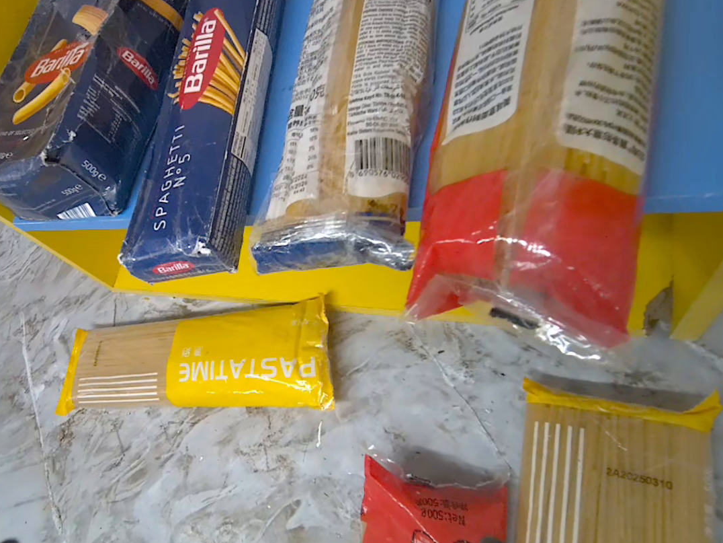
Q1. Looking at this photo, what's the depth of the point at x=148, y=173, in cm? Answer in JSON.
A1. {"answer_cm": 26.8}

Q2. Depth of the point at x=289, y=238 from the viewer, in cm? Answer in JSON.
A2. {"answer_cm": 22.2}

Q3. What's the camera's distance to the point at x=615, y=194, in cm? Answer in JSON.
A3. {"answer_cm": 18.7}

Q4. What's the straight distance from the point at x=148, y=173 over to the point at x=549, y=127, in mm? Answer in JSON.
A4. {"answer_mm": 215}

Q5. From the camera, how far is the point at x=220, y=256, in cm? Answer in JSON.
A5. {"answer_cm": 23.8}

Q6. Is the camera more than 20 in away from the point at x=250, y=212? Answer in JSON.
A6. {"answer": false}

